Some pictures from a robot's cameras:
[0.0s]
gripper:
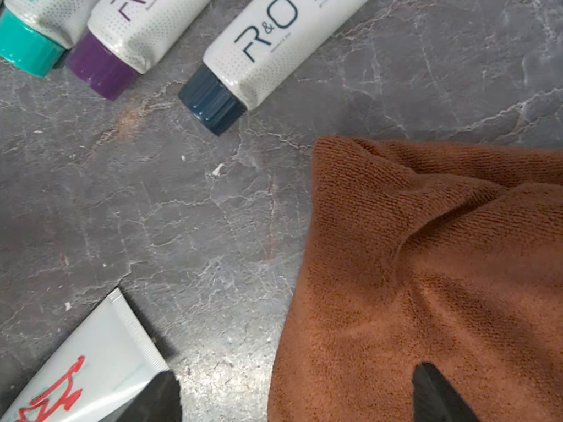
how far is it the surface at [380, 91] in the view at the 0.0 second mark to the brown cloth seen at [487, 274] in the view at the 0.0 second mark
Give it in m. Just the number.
0.091
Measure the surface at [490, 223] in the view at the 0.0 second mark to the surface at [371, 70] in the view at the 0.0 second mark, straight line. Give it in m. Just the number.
0.086
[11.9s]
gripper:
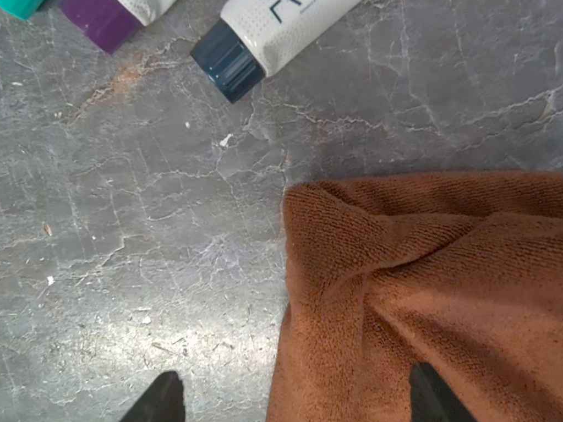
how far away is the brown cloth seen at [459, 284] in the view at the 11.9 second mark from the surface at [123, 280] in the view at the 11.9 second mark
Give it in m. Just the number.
0.158
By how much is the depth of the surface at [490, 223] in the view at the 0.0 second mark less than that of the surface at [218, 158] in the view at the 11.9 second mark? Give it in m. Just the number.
0.028
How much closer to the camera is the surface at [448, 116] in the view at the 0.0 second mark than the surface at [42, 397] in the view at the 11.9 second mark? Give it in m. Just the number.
0.030
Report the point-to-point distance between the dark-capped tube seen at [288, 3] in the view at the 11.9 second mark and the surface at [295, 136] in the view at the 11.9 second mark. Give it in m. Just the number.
0.054
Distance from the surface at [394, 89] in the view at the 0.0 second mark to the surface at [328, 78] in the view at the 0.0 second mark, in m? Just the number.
0.033
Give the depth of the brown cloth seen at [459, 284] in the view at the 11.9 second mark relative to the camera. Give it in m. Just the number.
0.149
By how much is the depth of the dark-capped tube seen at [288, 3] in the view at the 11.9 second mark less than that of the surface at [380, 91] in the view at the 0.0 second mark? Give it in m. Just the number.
0.039
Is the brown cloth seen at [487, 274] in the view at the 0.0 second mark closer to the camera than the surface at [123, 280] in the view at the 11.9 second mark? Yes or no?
yes
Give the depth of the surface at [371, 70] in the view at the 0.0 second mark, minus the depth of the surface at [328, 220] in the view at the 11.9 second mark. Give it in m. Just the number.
0.026
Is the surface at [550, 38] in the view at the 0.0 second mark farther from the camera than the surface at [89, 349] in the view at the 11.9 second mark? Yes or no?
no
